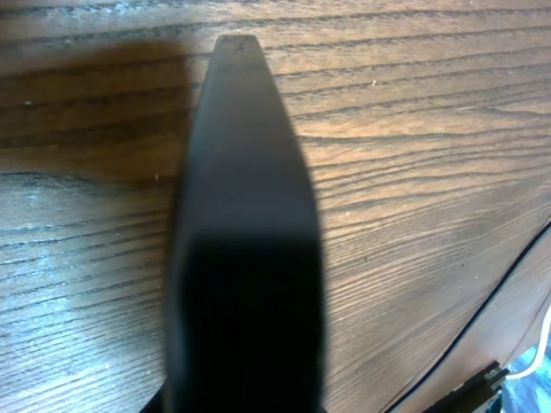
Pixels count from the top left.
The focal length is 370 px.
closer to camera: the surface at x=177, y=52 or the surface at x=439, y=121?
The surface at x=177, y=52 is closer to the camera.

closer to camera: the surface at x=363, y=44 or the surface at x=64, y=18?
The surface at x=64, y=18 is closer to the camera.

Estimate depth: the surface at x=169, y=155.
The surface at x=169, y=155 sits about 103 mm away.

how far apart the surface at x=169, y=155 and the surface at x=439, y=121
Roughly 125 mm.

